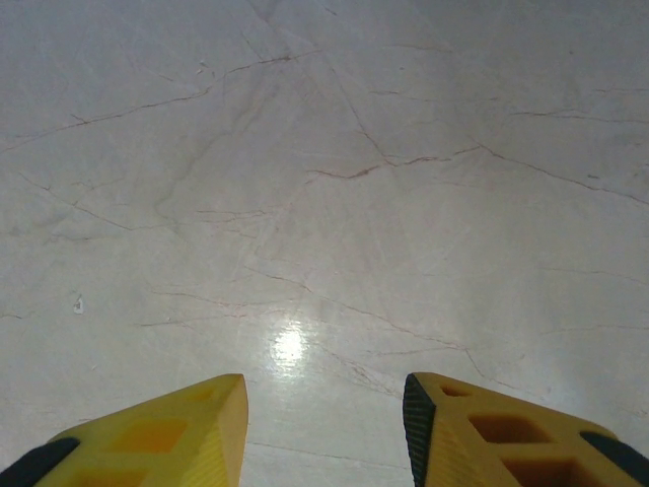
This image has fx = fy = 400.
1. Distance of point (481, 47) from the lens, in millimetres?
143 millimeters
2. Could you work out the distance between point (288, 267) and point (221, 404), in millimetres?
106 millimeters
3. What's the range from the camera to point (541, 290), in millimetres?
162 millimeters
